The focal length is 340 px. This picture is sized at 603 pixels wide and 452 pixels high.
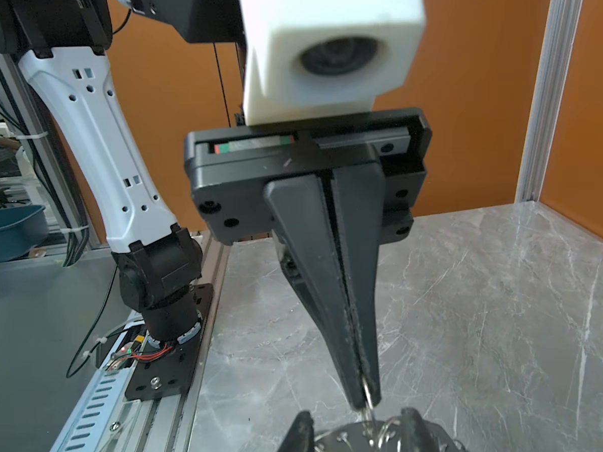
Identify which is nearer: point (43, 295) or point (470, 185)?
point (43, 295)

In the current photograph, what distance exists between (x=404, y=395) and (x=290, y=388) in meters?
0.13

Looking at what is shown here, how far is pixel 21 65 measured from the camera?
0.37 meters

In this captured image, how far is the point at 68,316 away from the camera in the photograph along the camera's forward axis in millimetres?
586

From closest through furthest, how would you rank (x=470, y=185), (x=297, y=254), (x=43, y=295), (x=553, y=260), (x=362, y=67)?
(x=362, y=67), (x=297, y=254), (x=553, y=260), (x=43, y=295), (x=470, y=185)

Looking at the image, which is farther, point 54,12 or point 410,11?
point 54,12

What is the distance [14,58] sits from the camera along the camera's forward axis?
0.37 meters

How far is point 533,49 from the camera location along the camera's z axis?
66.3cm

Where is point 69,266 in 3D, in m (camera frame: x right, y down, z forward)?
(-0.428, 0.073, 0.726)

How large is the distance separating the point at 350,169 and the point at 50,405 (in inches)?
19.07

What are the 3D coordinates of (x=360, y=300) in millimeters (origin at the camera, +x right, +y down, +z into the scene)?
(22, 25, 118)

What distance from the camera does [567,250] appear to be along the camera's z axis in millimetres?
551

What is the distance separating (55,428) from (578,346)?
2.023 ft

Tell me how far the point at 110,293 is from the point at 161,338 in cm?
20.3

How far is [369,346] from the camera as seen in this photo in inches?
4.52

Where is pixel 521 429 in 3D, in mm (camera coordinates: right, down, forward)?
(223, 194, 308)

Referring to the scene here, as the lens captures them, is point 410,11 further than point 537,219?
No

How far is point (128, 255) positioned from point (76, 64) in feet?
0.60

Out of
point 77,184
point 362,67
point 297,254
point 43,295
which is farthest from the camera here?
point 77,184

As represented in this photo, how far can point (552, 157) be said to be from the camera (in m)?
0.71

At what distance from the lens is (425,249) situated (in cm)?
61.7

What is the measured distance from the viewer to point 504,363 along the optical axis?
37.6cm

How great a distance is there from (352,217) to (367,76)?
0.05 m
